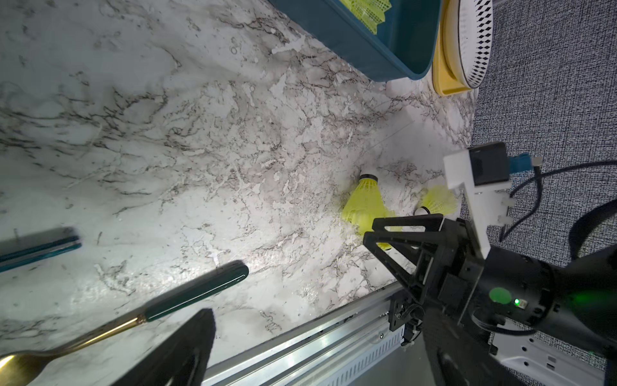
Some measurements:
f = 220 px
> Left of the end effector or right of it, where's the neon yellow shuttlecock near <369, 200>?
Right.
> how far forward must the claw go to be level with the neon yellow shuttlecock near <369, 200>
185 millimetres.
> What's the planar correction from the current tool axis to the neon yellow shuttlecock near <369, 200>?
72 millimetres to the right, 42 millimetres down.
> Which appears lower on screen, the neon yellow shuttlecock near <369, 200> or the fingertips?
The fingertips.
